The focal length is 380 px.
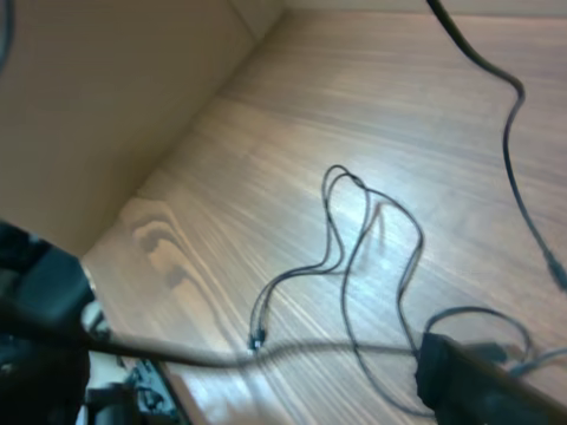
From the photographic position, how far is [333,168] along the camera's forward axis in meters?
0.605

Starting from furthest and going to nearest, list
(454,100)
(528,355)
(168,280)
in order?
(168,280) > (454,100) > (528,355)

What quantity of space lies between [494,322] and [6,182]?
848mm

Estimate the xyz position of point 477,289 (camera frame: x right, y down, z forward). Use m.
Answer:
(0.205, 0.082, 0.417)

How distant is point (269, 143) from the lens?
2.357 feet

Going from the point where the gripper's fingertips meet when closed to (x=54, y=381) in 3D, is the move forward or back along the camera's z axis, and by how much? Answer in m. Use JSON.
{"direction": "back", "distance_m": 0.019}

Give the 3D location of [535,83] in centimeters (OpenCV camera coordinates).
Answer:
(31.9, -16.4, 50.0)

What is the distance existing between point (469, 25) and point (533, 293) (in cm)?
43.0

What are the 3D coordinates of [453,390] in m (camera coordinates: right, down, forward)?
(0.036, 0.038, 0.084)

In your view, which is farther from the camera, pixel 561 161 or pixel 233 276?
pixel 233 276

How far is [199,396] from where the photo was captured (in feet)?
1.743

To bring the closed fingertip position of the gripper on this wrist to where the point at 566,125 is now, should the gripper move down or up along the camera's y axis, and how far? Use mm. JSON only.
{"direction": "up", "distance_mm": 134}

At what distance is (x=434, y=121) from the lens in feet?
1.813

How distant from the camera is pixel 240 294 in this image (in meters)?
0.580

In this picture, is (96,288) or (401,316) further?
(96,288)

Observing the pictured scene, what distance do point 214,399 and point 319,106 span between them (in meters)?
0.507

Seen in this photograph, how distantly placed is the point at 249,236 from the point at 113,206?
423 millimetres

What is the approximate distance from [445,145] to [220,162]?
42.5 cm

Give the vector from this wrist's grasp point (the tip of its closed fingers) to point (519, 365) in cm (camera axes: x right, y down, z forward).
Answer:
(22.5, 10.8, 27.3)

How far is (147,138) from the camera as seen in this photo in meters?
0.857

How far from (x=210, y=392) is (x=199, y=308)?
5.26 inches

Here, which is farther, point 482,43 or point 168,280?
point 168,280

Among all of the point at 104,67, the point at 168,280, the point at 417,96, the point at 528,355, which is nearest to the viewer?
the point at 528,355

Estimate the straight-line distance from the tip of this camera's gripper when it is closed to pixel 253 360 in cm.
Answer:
45.2

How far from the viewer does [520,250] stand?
415 mm

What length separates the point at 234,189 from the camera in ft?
2.327

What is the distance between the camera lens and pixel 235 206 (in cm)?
68.5
